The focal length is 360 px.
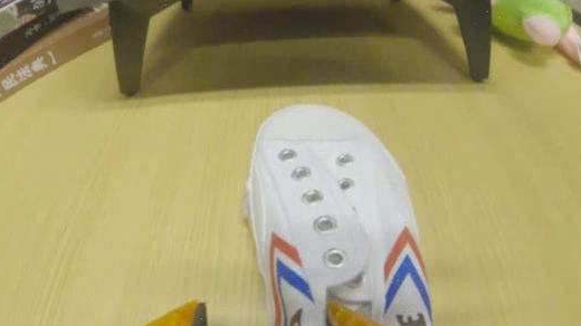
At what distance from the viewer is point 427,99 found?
0.326m

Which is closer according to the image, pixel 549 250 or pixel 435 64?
pixel 549 250

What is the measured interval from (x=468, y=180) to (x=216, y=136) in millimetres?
201

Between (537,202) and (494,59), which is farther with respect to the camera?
(494,59)

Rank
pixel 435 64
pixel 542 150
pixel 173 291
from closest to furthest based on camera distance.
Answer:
pixel 173 291, pixel 542 150, pixel 435 64

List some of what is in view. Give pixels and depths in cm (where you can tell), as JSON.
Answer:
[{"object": "green plush toy", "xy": [534, 18]}, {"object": "wooden table", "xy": [26, 228], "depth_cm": 21.1}, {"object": "white canvas shoe", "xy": [333, 228]}]

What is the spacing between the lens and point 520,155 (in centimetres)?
26.2

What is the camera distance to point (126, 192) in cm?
24.0

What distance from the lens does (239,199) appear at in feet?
0.772

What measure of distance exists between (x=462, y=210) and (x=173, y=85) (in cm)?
29.9

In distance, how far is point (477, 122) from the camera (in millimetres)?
299

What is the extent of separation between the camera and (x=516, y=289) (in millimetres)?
169

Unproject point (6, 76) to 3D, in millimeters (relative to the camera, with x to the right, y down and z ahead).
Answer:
(-358, -131, 340)

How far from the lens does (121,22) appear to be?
288mm

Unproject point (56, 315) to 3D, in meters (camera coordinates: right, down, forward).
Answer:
(-0.135, 0.105, 0.160)

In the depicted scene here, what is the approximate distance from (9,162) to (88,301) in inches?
8.03

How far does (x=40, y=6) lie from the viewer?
355mm

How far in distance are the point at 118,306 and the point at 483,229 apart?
8.99 inches
